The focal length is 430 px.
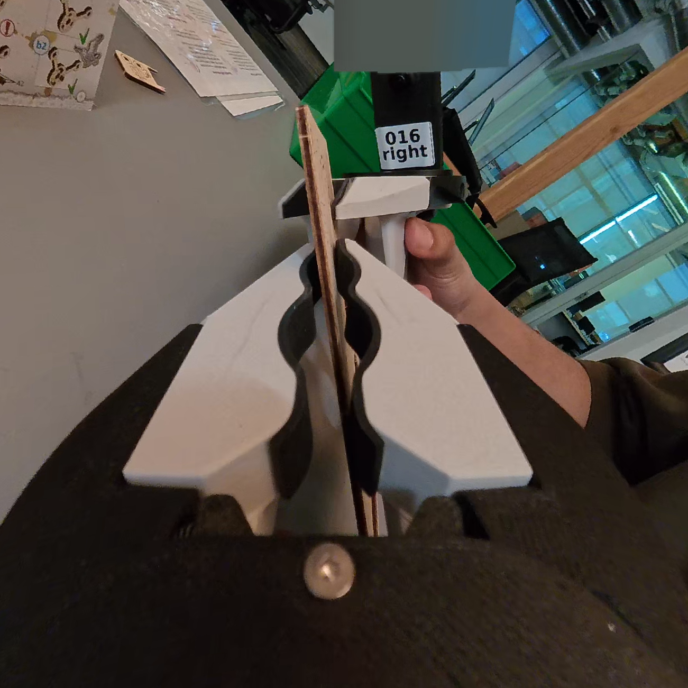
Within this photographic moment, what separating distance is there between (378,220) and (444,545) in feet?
0.53

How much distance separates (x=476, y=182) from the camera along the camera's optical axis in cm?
165.5

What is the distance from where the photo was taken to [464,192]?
227 mm

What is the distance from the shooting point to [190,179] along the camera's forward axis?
0.23 meters

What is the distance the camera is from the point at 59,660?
1.91 inches

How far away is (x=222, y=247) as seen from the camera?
22.7 centimetres

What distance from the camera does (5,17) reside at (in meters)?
0.13

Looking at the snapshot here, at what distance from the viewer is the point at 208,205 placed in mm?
236

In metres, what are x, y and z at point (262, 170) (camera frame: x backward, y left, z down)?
(-0.324, 0.066, -0.144)

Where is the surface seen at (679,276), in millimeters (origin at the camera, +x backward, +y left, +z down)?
(-4546, -3595, -792)

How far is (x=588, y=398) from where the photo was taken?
38.4 cm

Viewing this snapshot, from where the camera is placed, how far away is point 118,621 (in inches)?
2.01

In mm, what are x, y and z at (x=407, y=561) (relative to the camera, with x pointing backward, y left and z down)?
(-56, -8, 25)
